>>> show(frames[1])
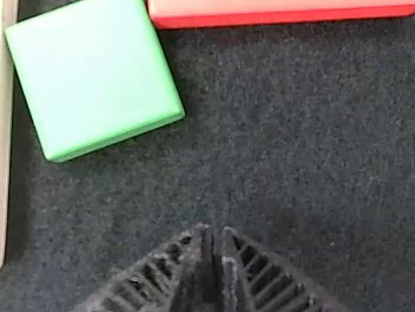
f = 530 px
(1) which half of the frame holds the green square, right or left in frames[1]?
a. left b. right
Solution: a
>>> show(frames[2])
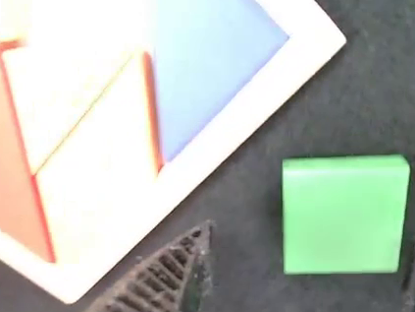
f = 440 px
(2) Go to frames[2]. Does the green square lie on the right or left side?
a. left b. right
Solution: b
